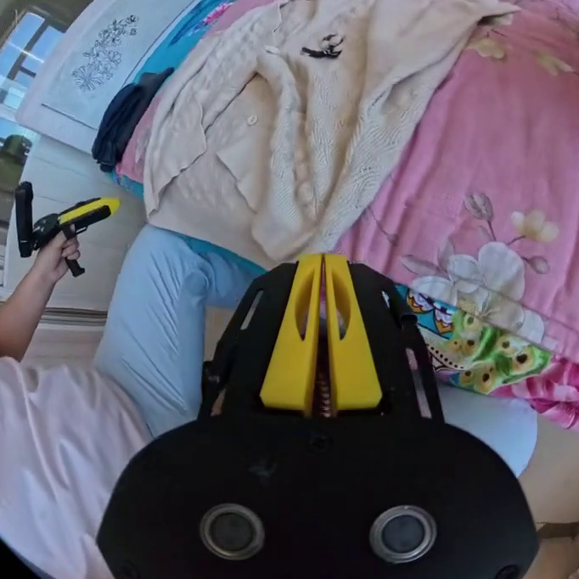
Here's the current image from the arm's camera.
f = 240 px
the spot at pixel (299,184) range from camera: 28.0cm
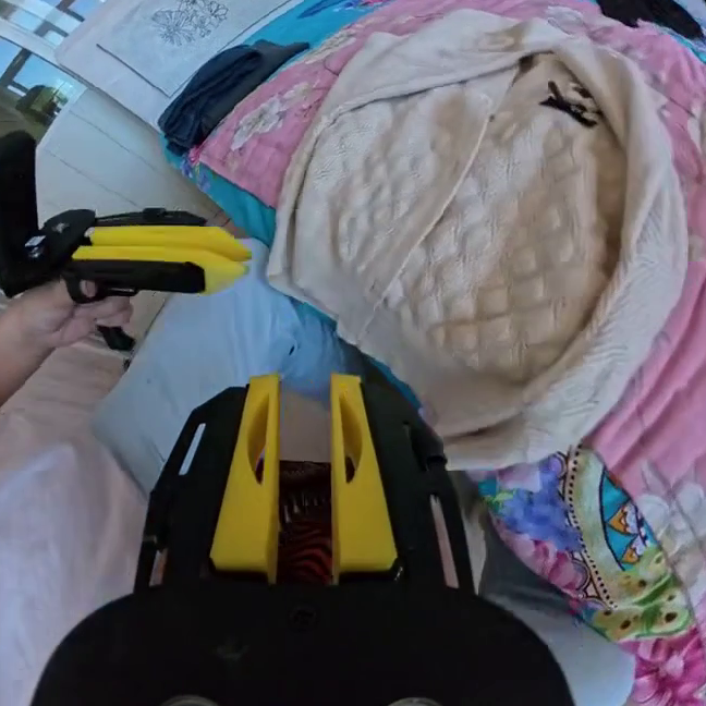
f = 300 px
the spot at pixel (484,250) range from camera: 26.6cm
